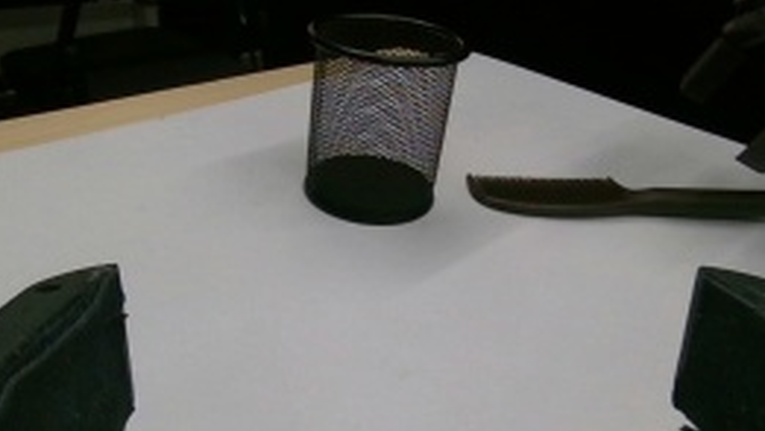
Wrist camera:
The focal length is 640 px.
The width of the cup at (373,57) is 7.5 cm.
